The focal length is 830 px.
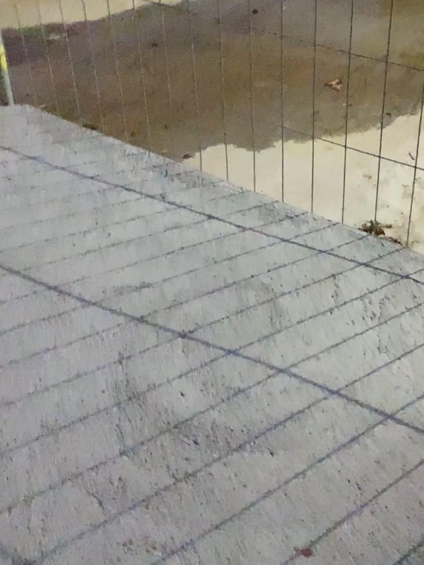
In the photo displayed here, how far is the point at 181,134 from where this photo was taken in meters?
3.33

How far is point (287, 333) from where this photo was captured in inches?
79.2

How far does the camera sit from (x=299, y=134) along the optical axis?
3261 millimetres

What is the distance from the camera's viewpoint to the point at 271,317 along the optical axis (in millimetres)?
2061

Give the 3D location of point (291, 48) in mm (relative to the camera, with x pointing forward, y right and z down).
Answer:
(3914, 379, -1128)

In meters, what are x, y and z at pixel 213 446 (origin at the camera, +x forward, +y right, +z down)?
(1.77, 0.00, 0.34)

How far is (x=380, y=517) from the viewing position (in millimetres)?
1593

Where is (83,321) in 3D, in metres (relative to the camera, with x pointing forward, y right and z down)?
(2.12, -0.32, 0.10)

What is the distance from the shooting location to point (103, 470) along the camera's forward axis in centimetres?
175

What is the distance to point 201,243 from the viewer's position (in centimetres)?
234

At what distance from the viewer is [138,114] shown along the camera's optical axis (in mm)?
3468

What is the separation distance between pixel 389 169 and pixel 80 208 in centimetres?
115

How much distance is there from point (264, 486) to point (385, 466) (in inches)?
9.7

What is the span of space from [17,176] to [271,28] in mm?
1911

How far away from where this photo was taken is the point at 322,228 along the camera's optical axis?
91.5 inches
